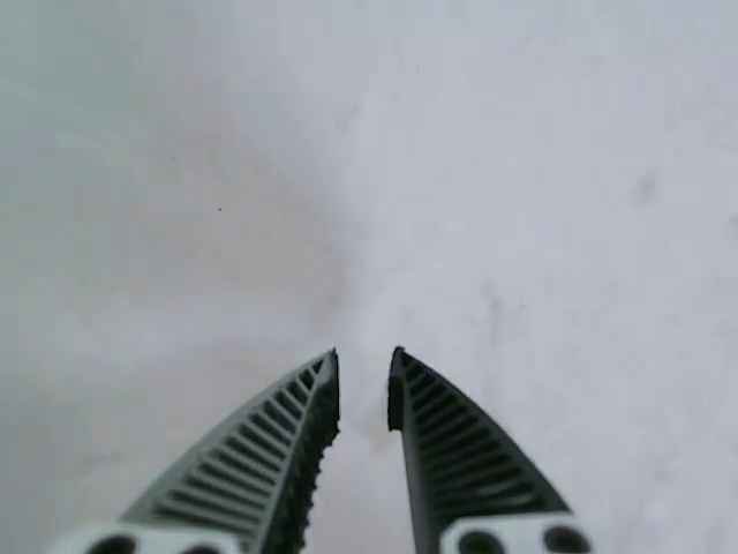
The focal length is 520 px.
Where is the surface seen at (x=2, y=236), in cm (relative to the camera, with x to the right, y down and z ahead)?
(-9.9, -1.1, 14.1)

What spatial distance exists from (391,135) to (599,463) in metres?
0.11

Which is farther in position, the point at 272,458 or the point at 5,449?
the point at 5,449

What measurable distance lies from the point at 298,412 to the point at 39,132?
0.10m

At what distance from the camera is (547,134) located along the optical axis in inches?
5.72

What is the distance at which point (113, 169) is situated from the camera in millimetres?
141

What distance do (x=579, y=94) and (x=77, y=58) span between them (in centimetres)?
13.6

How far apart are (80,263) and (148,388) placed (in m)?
0.04

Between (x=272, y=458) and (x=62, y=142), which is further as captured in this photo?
(x=62, y=142)

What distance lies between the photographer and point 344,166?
144 millimetres

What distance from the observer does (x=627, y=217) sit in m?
0.15

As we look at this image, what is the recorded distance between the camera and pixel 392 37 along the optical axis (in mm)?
142

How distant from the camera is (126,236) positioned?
14.3cm

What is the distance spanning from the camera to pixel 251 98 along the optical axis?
0.464ft

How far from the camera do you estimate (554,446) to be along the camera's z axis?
0.498 ft

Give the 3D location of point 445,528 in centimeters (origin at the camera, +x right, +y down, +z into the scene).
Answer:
(1.2, 3.8, 8.0)

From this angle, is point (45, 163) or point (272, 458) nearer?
point (272, 458)

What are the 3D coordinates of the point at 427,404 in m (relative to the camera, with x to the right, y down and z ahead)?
(0.012, 0.026, 0.107)

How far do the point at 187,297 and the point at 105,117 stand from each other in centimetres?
5.3

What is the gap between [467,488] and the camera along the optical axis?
87mm

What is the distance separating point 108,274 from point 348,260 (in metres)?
0.07
